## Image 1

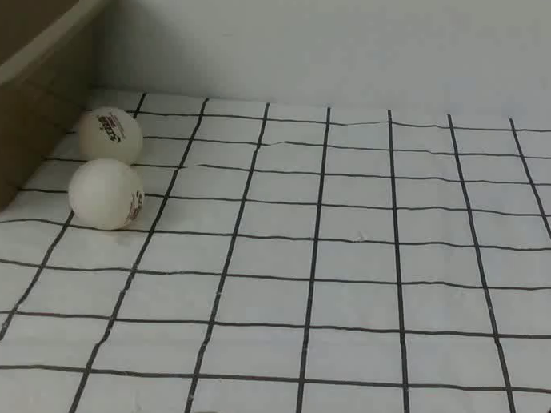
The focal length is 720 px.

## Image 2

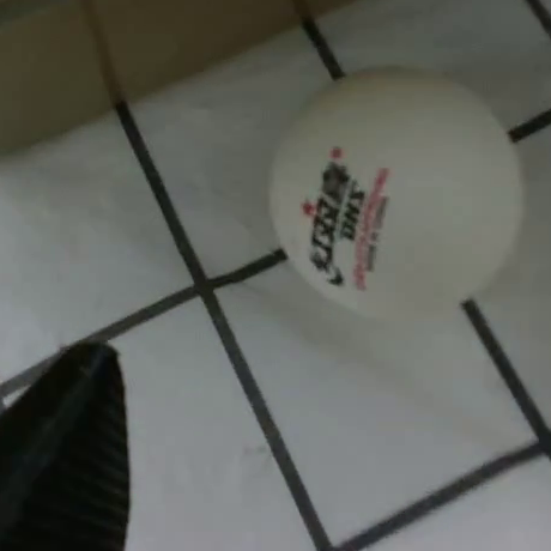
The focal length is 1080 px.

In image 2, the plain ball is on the right.
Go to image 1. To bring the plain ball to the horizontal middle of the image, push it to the right.
